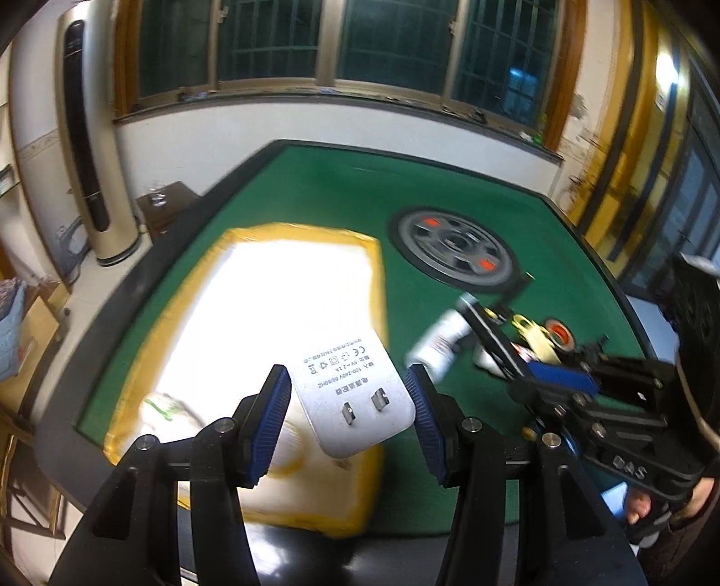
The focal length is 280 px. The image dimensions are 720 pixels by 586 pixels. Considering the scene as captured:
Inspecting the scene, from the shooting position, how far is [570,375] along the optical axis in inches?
5.85

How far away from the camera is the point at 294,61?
1092 mm

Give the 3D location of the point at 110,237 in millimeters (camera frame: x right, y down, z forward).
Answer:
(-1464, -337, 1149)

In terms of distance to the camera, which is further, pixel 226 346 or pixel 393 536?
pixel 226 346

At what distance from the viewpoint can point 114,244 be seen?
3.900ft

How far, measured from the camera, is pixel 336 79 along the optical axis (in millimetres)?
1119

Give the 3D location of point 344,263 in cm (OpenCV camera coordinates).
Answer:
(-1.8, -3.5, 32.9)

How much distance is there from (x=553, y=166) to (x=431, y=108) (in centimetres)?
79.2

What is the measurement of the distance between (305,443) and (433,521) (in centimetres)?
11.5

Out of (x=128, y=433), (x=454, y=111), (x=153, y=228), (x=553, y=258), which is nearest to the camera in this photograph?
(x=128, y=433)

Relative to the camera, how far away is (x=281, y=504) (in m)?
0.143

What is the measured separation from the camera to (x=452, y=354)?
231mm

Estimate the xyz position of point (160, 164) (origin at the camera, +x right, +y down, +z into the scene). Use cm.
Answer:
(-117.0, -77.6, 123.3)

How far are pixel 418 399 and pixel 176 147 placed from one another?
174.4 cm

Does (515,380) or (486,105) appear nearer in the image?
(515,380)

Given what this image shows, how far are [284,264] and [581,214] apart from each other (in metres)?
1.812

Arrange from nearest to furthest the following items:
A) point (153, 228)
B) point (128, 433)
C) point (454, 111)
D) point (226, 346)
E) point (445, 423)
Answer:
point (445, 423) → point (128, 433) → point (226, 346) → point (153, 228) → point (454, 111)

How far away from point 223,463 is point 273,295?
0.770ft

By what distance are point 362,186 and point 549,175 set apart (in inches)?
55.67

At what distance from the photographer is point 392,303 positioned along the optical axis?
30.4cm

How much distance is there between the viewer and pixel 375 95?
1135mm

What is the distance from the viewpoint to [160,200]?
915 millimetres

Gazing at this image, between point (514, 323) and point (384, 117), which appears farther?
point (384, 117)
